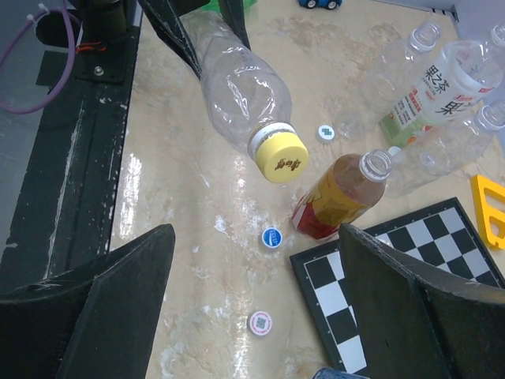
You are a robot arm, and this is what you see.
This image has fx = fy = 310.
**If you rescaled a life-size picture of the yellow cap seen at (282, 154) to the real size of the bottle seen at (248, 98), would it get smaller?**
no

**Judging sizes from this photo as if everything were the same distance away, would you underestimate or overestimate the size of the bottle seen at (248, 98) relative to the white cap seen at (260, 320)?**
overestimate

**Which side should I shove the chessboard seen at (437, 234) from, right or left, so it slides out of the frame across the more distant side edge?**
right

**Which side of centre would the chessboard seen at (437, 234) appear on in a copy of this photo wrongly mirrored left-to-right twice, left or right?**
right

